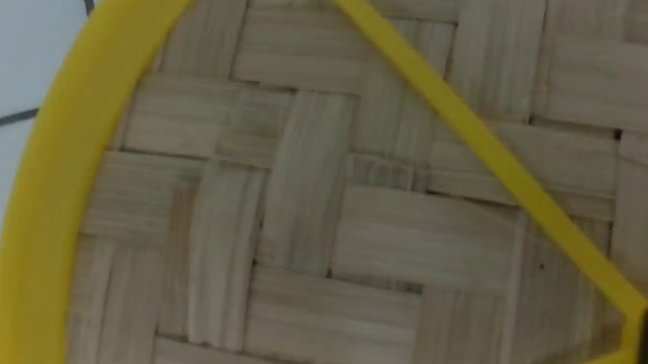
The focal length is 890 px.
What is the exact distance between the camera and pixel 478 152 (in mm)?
142

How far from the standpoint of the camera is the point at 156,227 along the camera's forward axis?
0.487ft

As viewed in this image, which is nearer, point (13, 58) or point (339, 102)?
point (339, 102)

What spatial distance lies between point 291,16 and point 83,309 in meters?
0.06

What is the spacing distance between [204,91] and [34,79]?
106mm

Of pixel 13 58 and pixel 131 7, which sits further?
pixel 13 58

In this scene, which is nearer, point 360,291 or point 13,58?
point 360,291

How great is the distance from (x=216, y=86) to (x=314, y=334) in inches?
1.73

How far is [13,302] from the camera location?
5.90 inches

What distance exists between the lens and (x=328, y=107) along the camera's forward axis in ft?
0.48

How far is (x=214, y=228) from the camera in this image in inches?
5.75

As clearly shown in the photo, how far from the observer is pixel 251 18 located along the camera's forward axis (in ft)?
0.49

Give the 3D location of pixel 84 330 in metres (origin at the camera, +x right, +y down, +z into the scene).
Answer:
(-0.039, 0.024, 0.149)

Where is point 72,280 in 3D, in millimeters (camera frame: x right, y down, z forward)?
(-41, 16, 150)

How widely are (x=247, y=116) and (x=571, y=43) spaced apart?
0.06m

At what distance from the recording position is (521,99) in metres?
0.14

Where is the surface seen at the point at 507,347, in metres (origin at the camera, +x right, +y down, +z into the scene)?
(0.029, 0.026, 0.140)

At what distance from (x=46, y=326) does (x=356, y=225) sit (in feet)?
0.17

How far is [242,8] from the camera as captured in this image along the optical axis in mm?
151

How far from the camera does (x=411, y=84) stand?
0.477 feet
